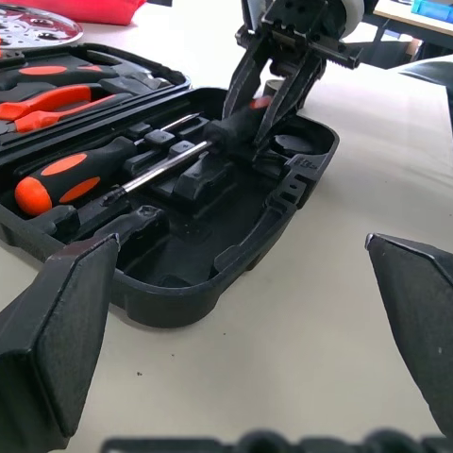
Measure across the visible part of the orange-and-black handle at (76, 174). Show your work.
Actual size ≈ 2.2 cm
Edges: (68, 156), (85, 193)
Size in pixels = √((85 − 68)² + (193 − 156)²) = 41 px
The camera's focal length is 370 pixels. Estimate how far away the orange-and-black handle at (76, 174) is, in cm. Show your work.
Depth = focal length × actual size ÷ size in pixels = 370 × 2.2 ÷ 41 = 19.9 cm
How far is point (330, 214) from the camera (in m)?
0.25
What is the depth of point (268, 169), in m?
0.25
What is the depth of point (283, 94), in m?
0.26
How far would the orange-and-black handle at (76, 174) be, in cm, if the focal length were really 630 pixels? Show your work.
Depth = focal length × actual size ÷ size in pixels = 630 × 2.2 ÷ 41 = 33.8 cm
